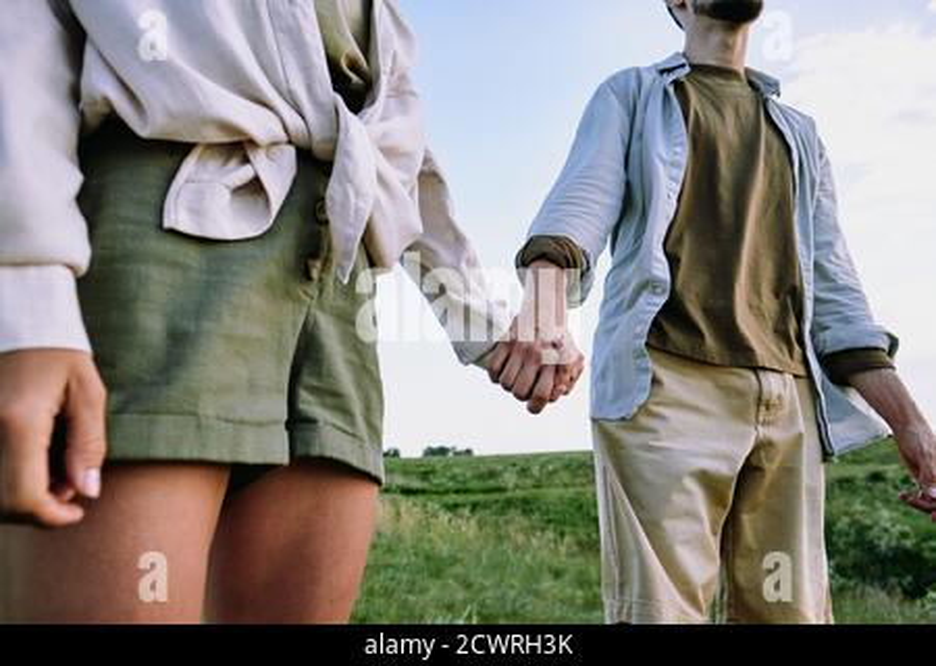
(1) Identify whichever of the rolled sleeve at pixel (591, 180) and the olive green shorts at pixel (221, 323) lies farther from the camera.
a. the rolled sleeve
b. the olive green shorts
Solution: a. the rolled sleeve
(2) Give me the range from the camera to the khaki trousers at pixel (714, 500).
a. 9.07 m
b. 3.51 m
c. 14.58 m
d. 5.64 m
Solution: b. 3.51 m
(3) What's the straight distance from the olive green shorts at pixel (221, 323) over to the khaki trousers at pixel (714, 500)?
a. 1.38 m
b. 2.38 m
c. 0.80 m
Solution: a. 1.38 m
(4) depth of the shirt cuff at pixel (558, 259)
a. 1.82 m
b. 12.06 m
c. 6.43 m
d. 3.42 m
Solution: d. 3.42 m
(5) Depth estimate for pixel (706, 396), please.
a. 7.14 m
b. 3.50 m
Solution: b. 3.50 m
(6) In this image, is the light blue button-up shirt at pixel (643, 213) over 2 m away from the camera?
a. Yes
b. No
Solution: a. Yes
